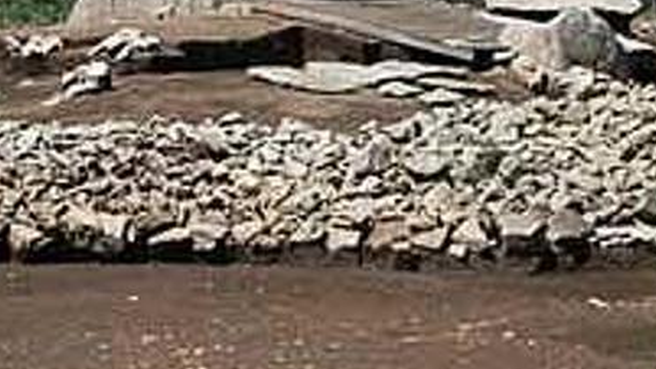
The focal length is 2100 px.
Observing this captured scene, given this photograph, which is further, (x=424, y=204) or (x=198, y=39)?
(x=198, y=39)

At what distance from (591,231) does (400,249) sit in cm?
137

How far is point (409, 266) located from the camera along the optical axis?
14.9m

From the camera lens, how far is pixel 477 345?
11.9 meters

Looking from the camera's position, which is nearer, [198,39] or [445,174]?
[445,174]

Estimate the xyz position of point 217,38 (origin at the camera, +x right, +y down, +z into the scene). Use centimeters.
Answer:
(-112, -148, 2126)

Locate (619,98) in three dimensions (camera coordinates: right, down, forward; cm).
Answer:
(261, -77, 1894)

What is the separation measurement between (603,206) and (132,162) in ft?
11.9

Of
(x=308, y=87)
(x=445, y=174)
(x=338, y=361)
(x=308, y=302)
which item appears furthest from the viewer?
(x=308, y=87)

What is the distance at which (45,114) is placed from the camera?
1860 cm

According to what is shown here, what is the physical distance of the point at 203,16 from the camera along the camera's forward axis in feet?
75.7

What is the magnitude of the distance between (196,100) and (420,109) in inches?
81.6

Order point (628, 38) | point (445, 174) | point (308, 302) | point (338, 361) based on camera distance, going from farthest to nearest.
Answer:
point (628, 38) → point (445, 174) → point (308, 302) → point (338, 361)

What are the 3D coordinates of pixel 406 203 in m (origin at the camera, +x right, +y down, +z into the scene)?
(0.58, 0.14, 15.57)

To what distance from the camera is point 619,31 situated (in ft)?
83.3

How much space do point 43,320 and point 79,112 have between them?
239 inches

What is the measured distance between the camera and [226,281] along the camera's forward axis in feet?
46.6

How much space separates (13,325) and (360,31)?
32.4 ft

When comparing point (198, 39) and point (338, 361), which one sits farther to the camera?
point (198, 39)

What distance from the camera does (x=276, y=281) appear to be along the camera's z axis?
46.7 feet

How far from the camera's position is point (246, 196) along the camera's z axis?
51.7 ft

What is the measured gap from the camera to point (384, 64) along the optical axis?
20.7 m

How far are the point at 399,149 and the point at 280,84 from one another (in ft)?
11.9
